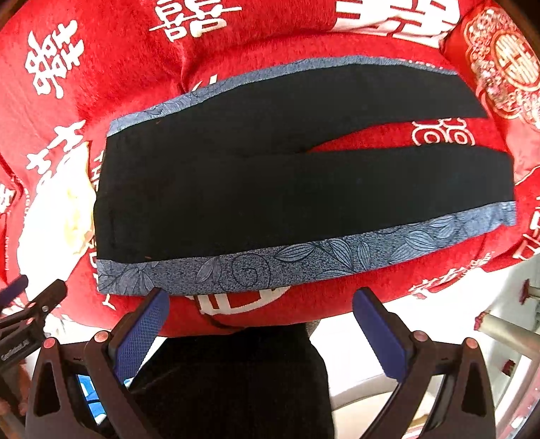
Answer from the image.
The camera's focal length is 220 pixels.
which of point [338, 247] and point [131, 230] does the camera see from farther away
Answer:
point [131, 230]
Need depth of point [329, 68] from the camera. Report lengths in centimetres. Round it. Number only.
Answer:
30
How much distance separates the camera from point [276, 192]? Report lengths in centimetres. Round it. Number only.
Answer:
28
hey which is further back, point [425, 214] or point [310, 53]
Answer:
point [310, 53]
how far away is point [299, 68] from the camera in this shot
Report lengths in centimetres. Round it. Number only.
Answer:
31
Measure point [329, 68] to point [131, 230], straight line. Report lengths in centimetres. Round it. Number only.
Answer:
43
